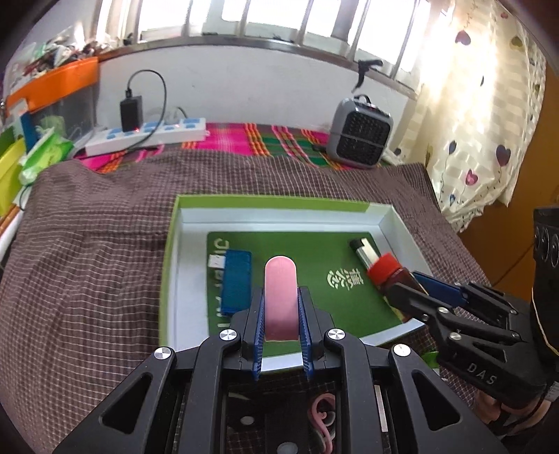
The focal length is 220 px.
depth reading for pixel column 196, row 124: 0.350 metres.
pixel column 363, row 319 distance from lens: 0.171 metres.
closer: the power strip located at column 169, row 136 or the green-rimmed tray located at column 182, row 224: The green-rimmed tray.
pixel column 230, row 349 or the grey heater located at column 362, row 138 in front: Pixel column 230, row 349.
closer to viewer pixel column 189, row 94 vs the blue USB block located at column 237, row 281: The blue USB block located at column 237, row 281.
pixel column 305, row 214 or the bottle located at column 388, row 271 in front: The bottle located at column 388, row 271.
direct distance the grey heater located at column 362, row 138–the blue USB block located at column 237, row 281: 0.343 metres.
